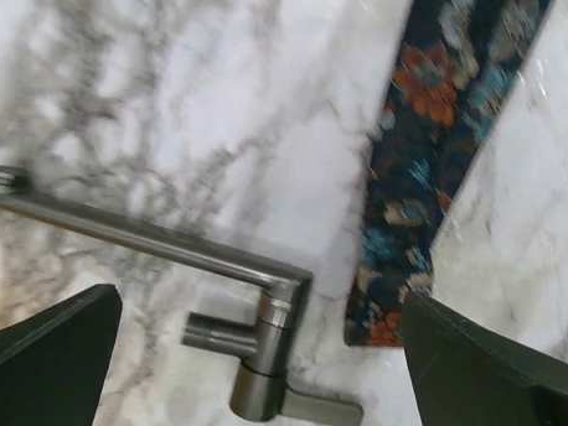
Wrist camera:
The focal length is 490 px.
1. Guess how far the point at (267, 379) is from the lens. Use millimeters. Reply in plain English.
From where the picture was taken, the point at (267, 379) is about 259 millimeters away.
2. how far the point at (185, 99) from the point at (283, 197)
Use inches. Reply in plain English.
The point at (185, 99) and the point at (283, 197) are 3.0 inches apart.
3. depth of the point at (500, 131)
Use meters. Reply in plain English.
The point at (500, 131) lies at roughly 0.260 meters from the camera.
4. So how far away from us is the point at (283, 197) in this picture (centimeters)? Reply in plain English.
The distance from the camera to the point at (283, 197) is 27.5 centimeters.
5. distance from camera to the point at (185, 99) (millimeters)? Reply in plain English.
The point at (185, 99) lies at roughly 273 millimeters from the camera.
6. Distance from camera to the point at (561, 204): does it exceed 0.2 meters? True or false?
true
